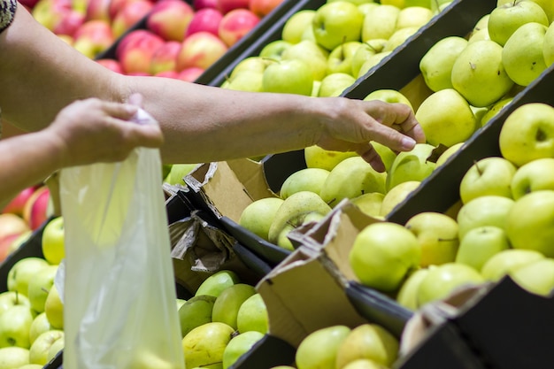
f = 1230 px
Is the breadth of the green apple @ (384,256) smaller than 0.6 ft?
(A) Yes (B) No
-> (A) Yes
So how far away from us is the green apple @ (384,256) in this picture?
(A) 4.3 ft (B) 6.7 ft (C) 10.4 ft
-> (A) 4.3 ft
